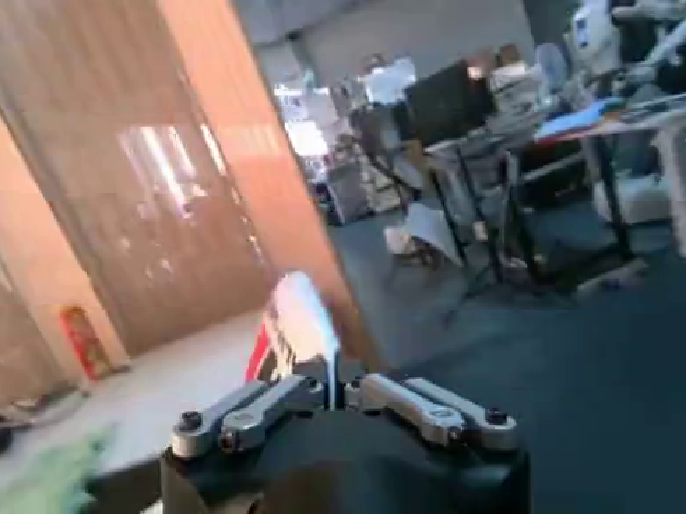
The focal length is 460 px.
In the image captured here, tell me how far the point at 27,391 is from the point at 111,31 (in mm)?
1184

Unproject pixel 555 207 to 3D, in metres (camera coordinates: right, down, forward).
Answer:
(1.765, -0.415, 3.998)

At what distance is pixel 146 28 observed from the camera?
125.0 cm

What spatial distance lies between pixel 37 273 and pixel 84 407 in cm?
60.3

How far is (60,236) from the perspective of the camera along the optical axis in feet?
4.217

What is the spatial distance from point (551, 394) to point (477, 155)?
231.0 centimetres

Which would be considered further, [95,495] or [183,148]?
[183,148]

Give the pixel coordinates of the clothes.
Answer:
(295, 314)

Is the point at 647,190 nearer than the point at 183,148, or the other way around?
the point at 183,148

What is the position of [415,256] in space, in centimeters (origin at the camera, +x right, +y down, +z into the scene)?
(60.3, -0.6, 395.9)

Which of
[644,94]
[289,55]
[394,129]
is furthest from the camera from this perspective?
[289,55]

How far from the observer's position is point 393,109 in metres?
3.191

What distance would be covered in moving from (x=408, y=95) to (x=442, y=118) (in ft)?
0.673

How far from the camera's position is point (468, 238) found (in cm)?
375.6

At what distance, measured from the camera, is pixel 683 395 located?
44.2cm

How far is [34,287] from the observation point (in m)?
1.415

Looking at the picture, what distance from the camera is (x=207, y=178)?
4.501 feet

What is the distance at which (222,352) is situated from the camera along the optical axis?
3.364 ft
